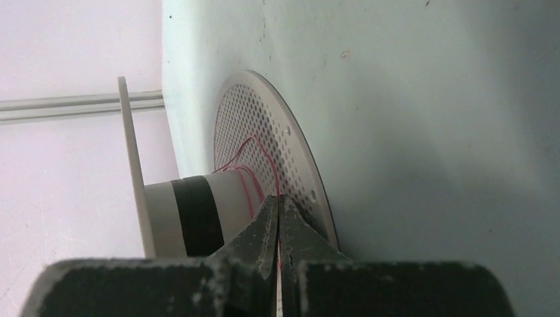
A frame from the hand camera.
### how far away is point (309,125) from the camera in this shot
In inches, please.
5 in, roughly.

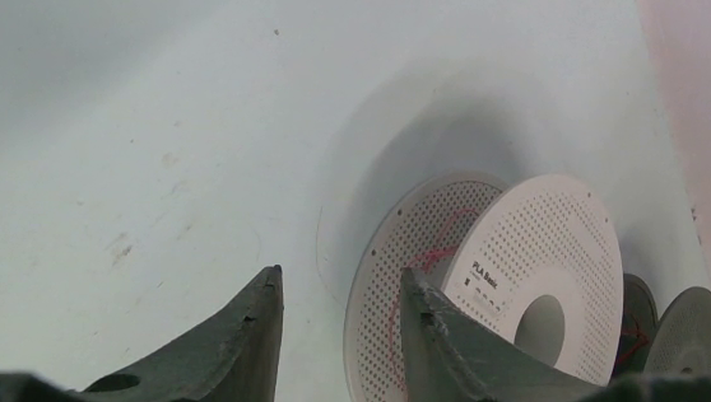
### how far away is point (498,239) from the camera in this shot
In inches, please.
11 in, roughly.

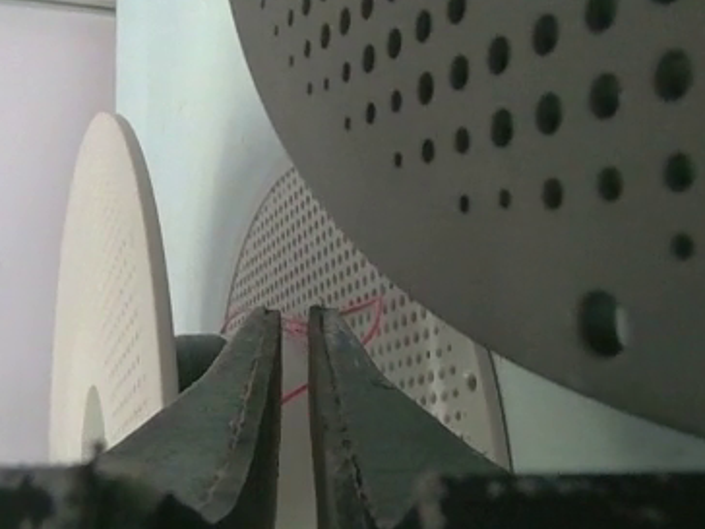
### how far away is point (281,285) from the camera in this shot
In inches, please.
11 in, roughly.

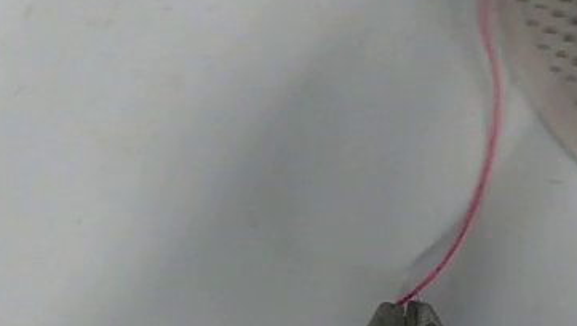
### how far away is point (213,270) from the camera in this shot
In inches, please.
6 in, roughly.

